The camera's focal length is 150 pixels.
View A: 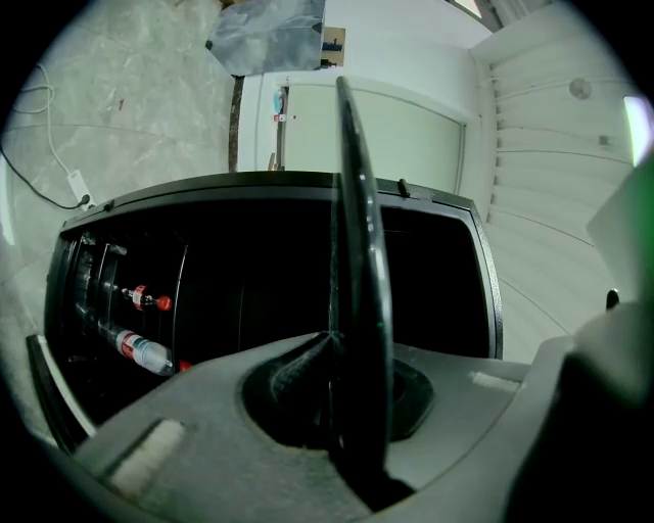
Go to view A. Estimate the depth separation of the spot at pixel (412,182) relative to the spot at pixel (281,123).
1.1 feet.
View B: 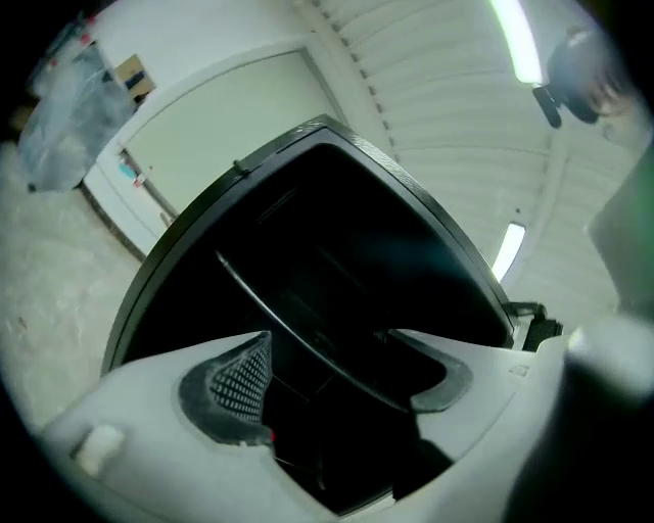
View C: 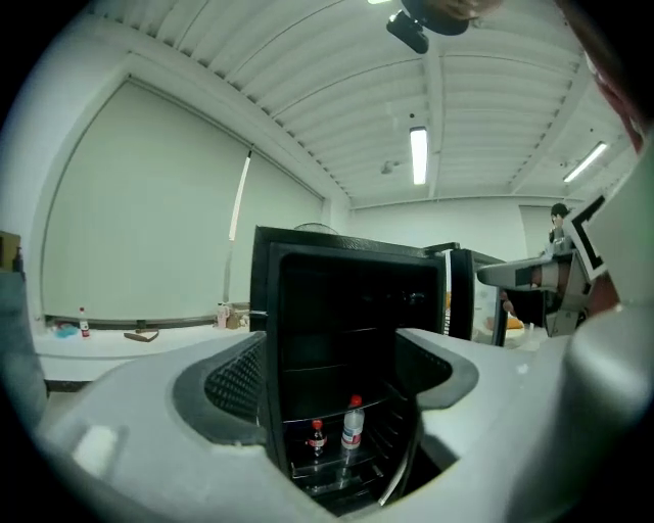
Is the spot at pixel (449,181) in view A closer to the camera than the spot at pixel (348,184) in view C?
Yes.
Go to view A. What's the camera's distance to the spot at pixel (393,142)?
4.2 feet.
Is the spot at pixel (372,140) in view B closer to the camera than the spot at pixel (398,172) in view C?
Yes.
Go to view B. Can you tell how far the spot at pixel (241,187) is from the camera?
0.4 feet.
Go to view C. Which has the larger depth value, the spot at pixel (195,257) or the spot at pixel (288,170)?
The spot at pixel (288,170).
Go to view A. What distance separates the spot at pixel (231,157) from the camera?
3.6 feet.
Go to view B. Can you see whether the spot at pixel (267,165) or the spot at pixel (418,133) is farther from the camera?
The spot at pixel (418,133).
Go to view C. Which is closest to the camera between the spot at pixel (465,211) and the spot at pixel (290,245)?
The spot at pixel (290,245).
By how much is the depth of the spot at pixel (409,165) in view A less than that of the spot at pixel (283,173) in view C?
2.2 feet.
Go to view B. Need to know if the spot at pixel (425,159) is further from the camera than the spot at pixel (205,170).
Yes.
